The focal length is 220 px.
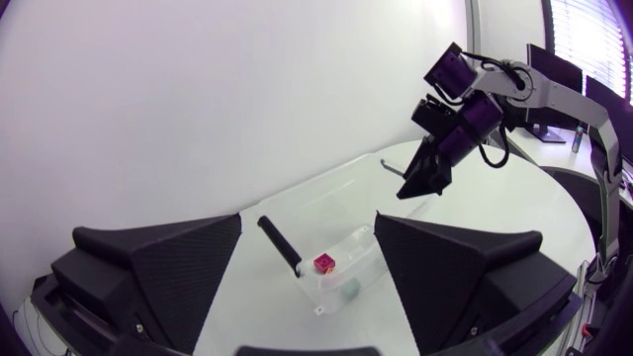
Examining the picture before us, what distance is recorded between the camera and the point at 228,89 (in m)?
0.494

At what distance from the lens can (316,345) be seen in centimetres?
27.9

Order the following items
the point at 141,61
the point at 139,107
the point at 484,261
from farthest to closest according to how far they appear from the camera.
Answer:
the point at 139,107 > the point at 141,61 > the point at 484,261

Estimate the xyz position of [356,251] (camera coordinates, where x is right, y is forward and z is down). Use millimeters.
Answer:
(108, 455, 198)

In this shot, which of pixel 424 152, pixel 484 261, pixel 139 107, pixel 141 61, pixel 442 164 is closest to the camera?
pixel 484 261

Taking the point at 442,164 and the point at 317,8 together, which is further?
the point at 317,8

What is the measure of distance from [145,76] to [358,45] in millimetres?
617

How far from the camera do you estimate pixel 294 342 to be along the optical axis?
28.7 centimetres

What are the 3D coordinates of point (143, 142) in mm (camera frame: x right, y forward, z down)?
(-379, 420, -42)

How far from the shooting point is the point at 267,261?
17.99 inches

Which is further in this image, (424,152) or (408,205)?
(408,205)

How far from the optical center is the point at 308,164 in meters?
0.715

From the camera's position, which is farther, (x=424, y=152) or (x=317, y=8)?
(x=317, y=8)

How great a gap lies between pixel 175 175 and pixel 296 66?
42.3 cm

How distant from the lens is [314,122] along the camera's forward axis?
2.192 ft

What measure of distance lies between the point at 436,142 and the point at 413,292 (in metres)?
0.255

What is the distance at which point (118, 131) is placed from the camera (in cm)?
37.1

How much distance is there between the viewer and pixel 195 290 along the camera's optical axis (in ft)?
0.199

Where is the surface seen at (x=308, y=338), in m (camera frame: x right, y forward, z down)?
(0.001, 0.292, 0.300)

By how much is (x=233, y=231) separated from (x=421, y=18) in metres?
1.098

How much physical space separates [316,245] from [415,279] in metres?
0.448

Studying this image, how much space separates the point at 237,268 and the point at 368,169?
52.1 centimetres

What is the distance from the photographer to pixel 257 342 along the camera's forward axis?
28.7 cm
